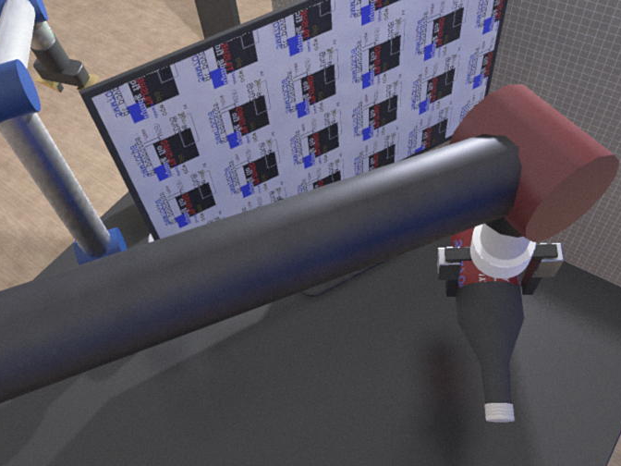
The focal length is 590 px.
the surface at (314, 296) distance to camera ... 39 inches
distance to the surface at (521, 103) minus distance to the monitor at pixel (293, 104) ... -13 inches
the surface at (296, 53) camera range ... 28 inches
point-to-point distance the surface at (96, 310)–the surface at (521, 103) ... 13 inches
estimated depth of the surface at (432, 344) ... 37 inches
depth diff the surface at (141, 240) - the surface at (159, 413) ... 8 inches
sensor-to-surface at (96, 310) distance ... 13 inches
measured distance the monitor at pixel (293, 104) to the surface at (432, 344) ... 17 inches
